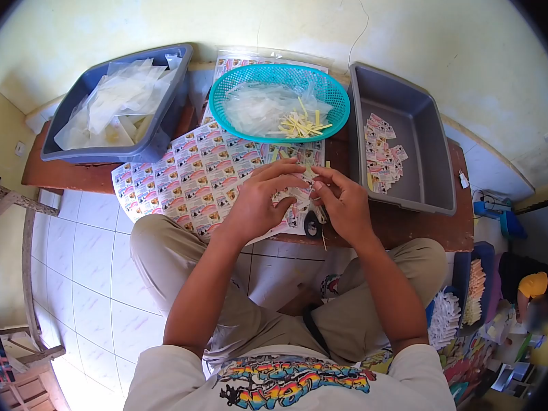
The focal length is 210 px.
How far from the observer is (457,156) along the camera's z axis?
56.4 centimetres

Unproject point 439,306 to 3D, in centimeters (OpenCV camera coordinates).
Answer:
(76.9, 44.8, 65.6)

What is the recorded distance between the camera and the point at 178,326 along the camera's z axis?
0.279 metres

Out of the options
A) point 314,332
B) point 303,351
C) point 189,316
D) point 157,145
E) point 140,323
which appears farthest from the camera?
point 140,323

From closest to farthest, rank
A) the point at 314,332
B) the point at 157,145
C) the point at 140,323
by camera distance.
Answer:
the point at 314,332 → the point at 157,145 → the point at 140,323

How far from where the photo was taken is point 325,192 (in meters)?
0.346

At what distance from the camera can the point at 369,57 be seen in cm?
44.9

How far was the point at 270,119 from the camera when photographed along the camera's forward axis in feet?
1.473

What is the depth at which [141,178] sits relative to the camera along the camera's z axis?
464mm

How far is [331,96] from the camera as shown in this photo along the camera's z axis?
0.475 meters

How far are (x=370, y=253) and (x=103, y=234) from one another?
987 millimetres

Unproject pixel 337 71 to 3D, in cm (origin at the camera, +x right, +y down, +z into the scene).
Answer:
(19.7, -40.7, 52.2)

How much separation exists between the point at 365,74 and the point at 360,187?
0.394 meters

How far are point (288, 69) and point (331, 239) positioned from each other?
18.51 inches

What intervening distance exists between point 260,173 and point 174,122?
34.5cm

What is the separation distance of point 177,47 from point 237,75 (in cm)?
20.7

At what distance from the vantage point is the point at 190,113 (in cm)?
52.5

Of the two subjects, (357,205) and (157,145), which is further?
(157,145)

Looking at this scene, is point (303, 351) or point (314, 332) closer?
point (303, 351)

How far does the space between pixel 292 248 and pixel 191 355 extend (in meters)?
0.542

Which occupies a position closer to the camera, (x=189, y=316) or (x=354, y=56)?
(x=189, y=316)

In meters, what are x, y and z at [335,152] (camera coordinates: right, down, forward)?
(0.163, -0.140, 0.527)

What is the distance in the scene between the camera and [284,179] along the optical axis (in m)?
0.317
